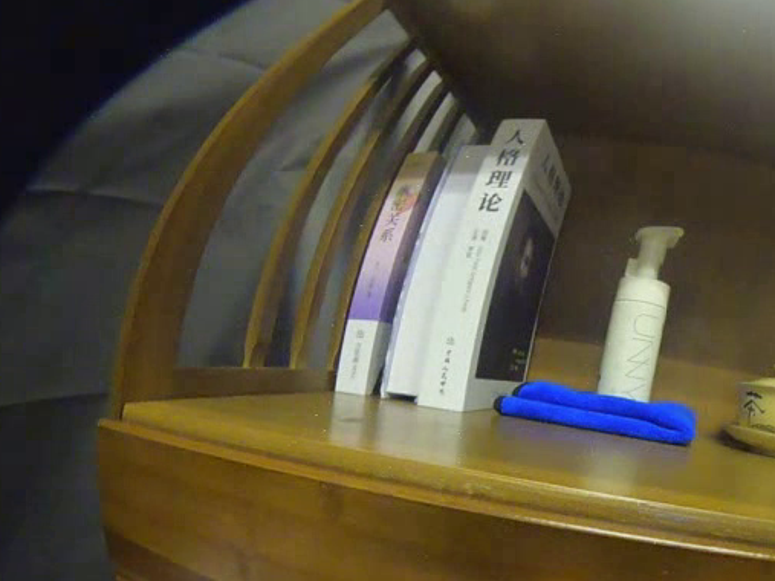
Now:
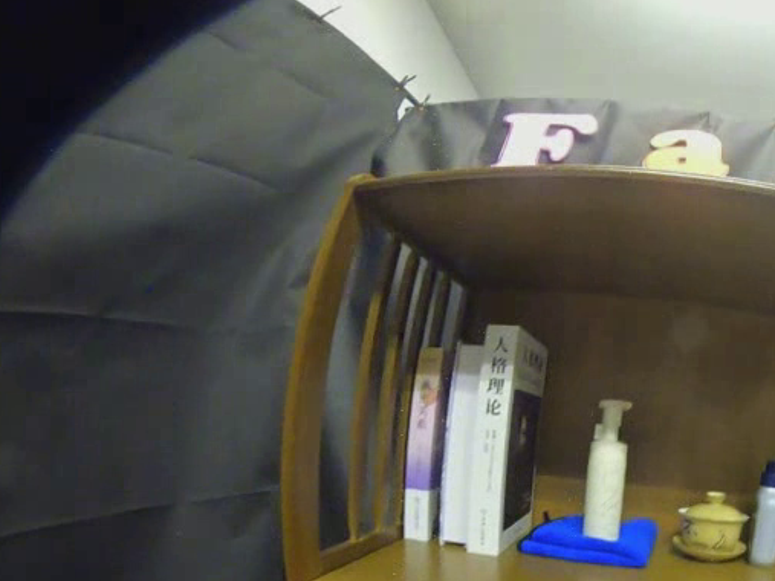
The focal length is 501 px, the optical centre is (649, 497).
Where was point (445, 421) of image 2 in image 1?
[419, 230]
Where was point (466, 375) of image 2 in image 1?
[461, 174]
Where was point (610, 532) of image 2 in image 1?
[638, 394]
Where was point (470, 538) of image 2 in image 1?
[424, 385]
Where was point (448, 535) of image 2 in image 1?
[395, 384]
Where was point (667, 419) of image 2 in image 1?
[715, 291]
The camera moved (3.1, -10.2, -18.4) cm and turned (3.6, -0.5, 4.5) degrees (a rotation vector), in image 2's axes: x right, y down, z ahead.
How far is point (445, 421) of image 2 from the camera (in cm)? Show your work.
In image 1: (419, 230)
Lens distortion: too large to triangulate
Depth by eye ~ 50.2 cm
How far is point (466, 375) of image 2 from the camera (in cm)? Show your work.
In image 1: (461, 174)
Lens distortion: too large to triangulate
Depth by eye ~ 47.8 cm
